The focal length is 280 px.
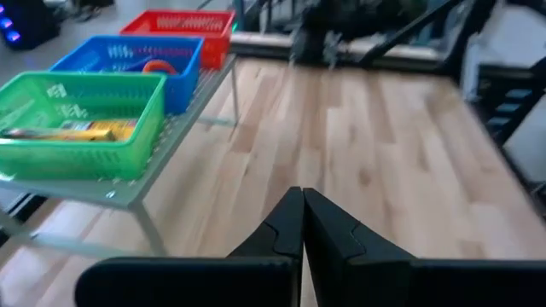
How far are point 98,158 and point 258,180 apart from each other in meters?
0.244

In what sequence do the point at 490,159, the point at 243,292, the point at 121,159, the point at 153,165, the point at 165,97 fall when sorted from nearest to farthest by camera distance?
the point at 243,292 < the point at 121,159 < the point at 153,165 < the point at 165,97 < the point at 490,159

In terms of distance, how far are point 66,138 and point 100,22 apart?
3638 mm

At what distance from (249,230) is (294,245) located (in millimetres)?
335

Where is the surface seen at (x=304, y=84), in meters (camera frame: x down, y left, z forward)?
(-0.176, -0.073, 0.682)

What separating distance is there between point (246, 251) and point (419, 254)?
1.235ft

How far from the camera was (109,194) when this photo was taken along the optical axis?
253 millimetres

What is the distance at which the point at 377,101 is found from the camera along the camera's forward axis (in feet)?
2.071

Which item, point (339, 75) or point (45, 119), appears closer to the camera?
point (45, 119)

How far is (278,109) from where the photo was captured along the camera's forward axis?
60.2 cm

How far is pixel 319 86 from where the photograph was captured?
2.217 ft

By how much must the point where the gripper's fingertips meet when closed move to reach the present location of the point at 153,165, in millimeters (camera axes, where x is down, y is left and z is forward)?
(-10, 136, 176)

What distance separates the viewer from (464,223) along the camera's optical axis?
0.397 metres

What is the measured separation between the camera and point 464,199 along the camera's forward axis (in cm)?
43.0

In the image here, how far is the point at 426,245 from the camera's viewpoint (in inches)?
14.64

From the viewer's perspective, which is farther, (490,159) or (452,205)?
(490,159)

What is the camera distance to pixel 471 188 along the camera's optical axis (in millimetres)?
444

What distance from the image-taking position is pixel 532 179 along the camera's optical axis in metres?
0.461

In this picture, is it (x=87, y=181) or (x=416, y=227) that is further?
(x=416, y=227)

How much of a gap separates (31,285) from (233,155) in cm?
31.4

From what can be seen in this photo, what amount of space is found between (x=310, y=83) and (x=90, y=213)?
0.524 m

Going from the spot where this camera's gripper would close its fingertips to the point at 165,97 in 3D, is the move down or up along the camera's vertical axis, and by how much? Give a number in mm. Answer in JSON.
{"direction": "up", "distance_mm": 93}

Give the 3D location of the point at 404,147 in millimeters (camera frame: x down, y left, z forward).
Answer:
(-16, -244, 516)

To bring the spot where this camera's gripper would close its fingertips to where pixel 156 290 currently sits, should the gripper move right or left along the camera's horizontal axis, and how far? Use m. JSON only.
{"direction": "left", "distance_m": 0.026}

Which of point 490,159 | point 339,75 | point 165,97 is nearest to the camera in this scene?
point 165,97

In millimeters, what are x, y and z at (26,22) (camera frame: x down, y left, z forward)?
(-1258, 2329, 2579)

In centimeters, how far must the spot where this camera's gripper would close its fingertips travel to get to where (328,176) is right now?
36.1
